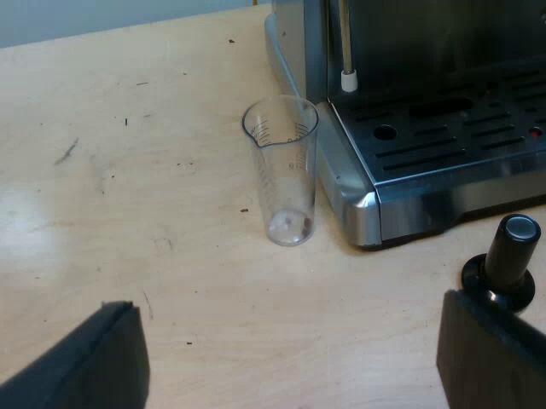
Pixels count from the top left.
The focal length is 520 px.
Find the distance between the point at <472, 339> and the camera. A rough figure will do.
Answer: The z-distance from the camera to the point at <472, 339> is 0.10 m.
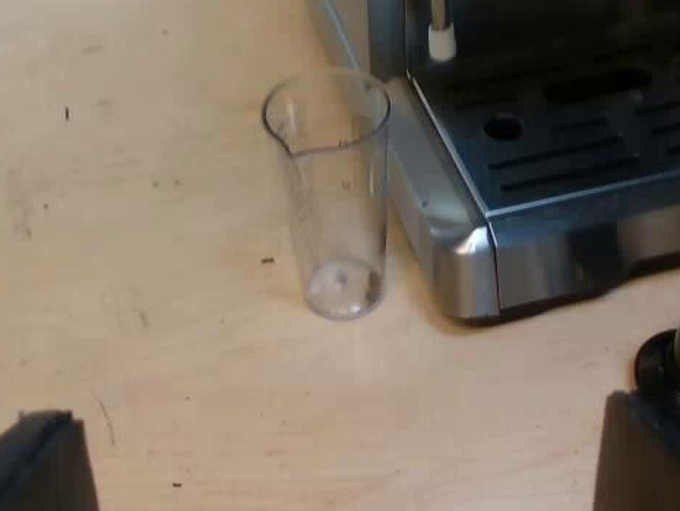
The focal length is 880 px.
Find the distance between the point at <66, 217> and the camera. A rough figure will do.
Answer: The z-distance from the camera to the point at <66, 217> is 0.48 m.
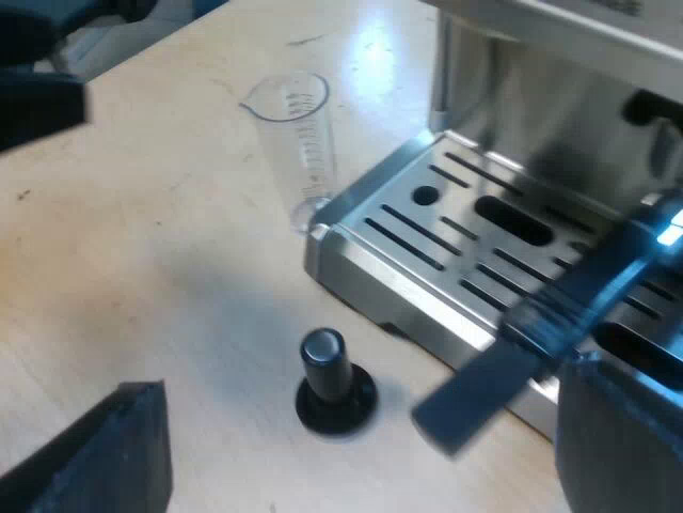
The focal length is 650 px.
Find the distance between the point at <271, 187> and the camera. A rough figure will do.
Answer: The z-distance from the camera to the point at <271, 187> is 0.53 m.
